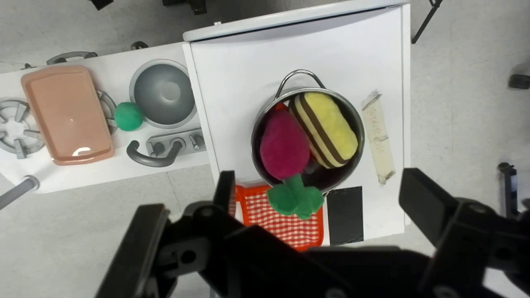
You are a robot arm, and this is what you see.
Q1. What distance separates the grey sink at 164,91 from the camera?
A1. Depth: 29.8 inches.

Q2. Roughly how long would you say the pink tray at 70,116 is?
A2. around 9.0 inches

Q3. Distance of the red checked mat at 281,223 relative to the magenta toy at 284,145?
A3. approx 5.9 inches

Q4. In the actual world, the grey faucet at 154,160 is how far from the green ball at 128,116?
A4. Somewhere around 6.0 inches.

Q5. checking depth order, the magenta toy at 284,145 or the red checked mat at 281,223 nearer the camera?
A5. The magenta toy is in front.

